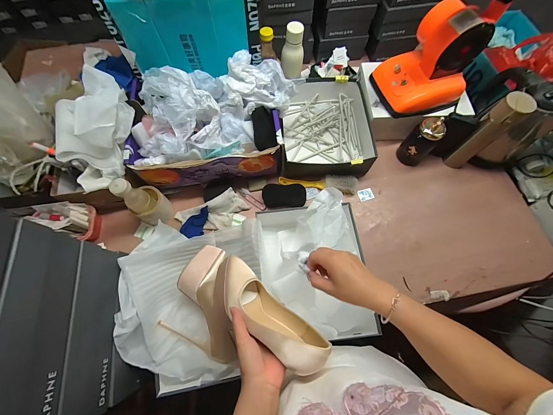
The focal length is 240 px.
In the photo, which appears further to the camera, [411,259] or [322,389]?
[411,259]

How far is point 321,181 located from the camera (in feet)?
2.338

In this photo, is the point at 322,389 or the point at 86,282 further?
the point at 86,282

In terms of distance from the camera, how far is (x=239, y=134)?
2.073ft

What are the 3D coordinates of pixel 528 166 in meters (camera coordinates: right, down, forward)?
(0.759, -0.123, 0.723)

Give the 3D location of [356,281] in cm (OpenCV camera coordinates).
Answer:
(12.2, 11.3, 36.4)

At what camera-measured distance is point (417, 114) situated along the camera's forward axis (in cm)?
67.5

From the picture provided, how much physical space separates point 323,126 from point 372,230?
0.370 meters

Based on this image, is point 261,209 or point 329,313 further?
point 261,209

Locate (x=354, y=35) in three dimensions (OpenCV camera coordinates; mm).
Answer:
(271, -598, 834)

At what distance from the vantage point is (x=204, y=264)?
0.559 meters

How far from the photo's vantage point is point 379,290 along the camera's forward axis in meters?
0.355

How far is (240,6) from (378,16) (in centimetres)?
49.0

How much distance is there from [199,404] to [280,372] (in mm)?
1031

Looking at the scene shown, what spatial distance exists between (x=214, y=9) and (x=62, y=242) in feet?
1.889

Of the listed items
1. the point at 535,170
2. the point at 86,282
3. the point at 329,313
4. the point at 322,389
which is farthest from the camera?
the point at 535,170

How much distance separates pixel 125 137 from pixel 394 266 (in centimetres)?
78.6

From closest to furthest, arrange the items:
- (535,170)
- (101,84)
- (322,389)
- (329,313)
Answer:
(322,389) < (329,313) < (101,84) < (535,170)

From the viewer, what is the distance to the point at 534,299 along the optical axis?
0.644 meters

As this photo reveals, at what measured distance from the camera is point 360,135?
779 mm

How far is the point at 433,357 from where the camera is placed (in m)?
0.333

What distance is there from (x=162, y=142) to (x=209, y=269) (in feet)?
1.107

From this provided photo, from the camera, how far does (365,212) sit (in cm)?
70.1
